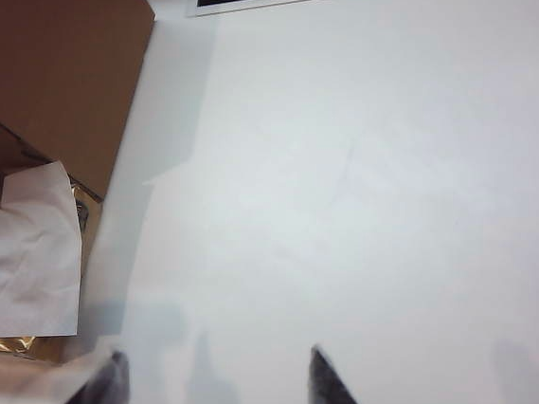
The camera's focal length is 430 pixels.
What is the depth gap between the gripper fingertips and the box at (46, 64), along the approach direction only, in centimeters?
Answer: 26.5 centimeters
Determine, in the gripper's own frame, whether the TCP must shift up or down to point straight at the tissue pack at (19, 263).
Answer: Down
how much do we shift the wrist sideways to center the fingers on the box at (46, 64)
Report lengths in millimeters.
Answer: Left by 160 millimeters
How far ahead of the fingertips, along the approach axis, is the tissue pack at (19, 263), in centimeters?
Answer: 17.8 centimeters
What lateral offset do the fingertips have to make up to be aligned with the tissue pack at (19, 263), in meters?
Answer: Left by 0.174 meters
